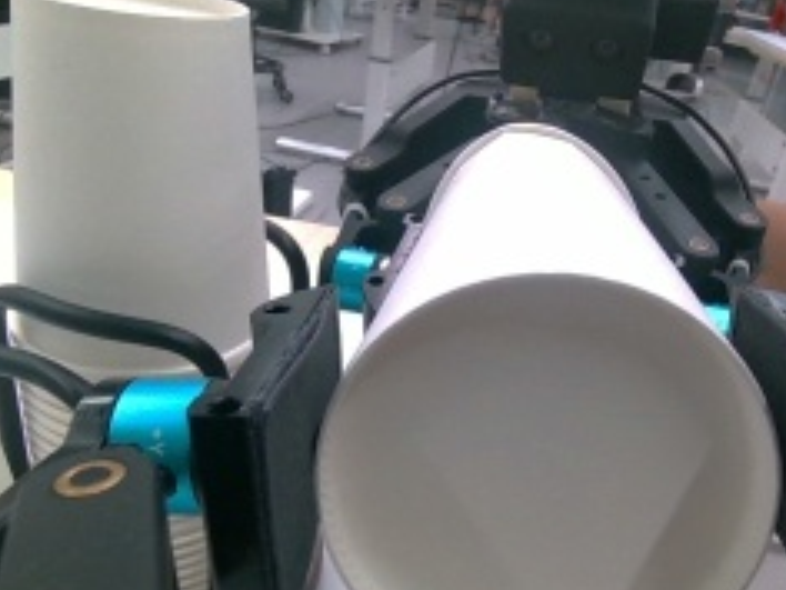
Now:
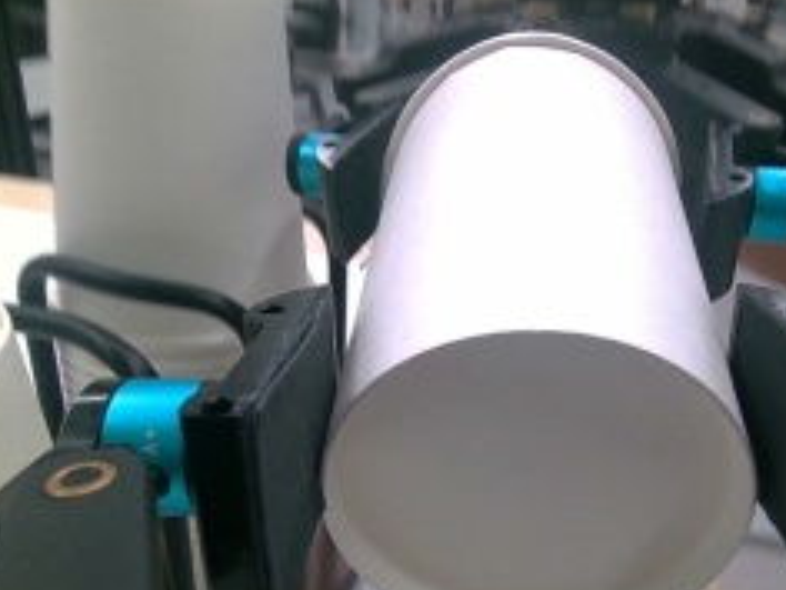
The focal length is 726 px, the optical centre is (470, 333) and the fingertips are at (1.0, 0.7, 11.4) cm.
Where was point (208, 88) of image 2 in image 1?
[173, 128]
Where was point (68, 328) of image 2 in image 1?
[28, 366]
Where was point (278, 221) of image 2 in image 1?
[242, 255]
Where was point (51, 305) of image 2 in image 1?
[12, 337]
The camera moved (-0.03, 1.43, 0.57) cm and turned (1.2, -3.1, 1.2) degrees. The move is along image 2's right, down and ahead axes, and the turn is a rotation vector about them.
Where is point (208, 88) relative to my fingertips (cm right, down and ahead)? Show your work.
Same point in image 1: (173, 128)
Lens distortion: small
Without the rotation = (173, 128) rotated by (-1.2, 3.1, -1.2) degrees = (215, 154)
Disparity in y = 154 - 88 = 66 px
Pixels from centre = 154 - 333 = -179 px
Depth = (focal length * move down - pixels from centre * move ahead) / disparity = (726 * 1.43 - (-179) * 0.57) / 66 = (1038.18 - (-102.03)) / 66 = 1140.21 / 66 = 17.3 cm
Right of the camera = (x - centre x) * depth / focal length = (208 - 470) * 17.3 / 726 = -6.2 cm
Down from the camera = (y - centre y) * depth / focal length = (88 - 333) * 17.3 / 726 = -5.8 cm
Offset = (right, down, depth) - fingertips = (-6.2, -5.8, 17.3) - (1.0, 0.7, 11.4) = (-7.2, -6.5, 5.9) cm
Between the fingers? no
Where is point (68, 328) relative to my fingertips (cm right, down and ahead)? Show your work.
Same point in image 1: (28, 366)
Lens distortion: small
Without the rotation = (28, 366) rotated by (-1.2, 3.1, -1.2) degrees = (81, 389)
Disparity in y = 389 - 328 = 61 px
Pixels from centre = 389 - 333 = 56 px
Depth = (focal length * move down - pixels from centre * move ahead) / disparity = (726 * 1.43 - 56 * 0.57) / 61 = (1038.18 - 31.92) / 61 = 1006.26 / 61 = 16.5 cm
Right of the camera = (x - centre x) * depth / focal length = (68 - 470) * 16.5 / 726 = -9.1 cm
Down from the camera = (y - centre y) * depth / focal length = (328 - 333) * 16.5 / 726 = -0.1 cm
Offset = (right, down, depth) - fingertips = (-9.1, -0.1, 16.5) - (1.0, 0.7, 11.4) = (-10.1, -0.8, 5.1) cm
Between the fingers? no
